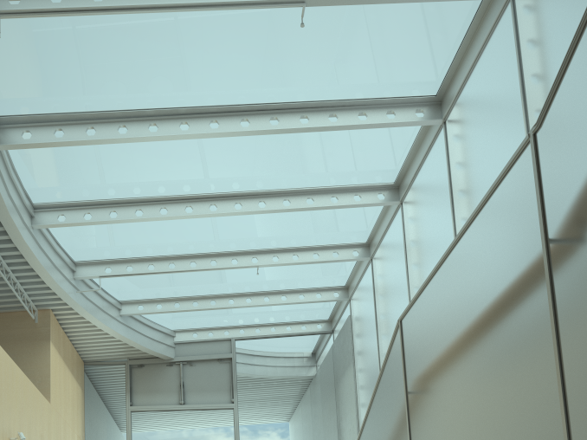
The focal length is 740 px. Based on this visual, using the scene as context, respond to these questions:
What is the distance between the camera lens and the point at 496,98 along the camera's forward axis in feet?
22.8

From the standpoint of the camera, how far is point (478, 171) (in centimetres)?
723

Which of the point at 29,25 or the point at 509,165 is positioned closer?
the point at 509,165

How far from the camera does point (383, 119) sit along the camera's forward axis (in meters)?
8.23

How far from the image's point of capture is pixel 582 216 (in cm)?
201

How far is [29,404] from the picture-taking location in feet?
29.5

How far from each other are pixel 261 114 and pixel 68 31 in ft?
6.73

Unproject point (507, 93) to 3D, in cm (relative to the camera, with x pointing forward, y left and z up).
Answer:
(670, -175, 96)

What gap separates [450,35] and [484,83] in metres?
0.57

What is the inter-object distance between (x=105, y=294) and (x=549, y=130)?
10.3 metres

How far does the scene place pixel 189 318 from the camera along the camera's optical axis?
1344cm

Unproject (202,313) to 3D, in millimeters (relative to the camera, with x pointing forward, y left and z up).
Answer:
(13313, 1629, -1605)

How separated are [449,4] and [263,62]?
5.44ft

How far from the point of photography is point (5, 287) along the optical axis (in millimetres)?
9977

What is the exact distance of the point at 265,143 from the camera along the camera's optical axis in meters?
8.66

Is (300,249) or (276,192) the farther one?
(300,249)

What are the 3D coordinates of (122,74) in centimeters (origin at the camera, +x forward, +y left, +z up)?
(732, 153, 123)

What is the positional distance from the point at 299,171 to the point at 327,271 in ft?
10.7

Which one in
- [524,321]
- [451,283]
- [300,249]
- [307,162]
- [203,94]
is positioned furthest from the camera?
[300,249]

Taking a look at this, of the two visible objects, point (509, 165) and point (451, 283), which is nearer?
point (509, 165)

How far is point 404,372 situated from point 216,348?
10.7 metres

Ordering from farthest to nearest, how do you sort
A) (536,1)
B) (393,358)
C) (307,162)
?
(307,162) > (536,1) > (393,358)

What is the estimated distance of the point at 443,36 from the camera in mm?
7508
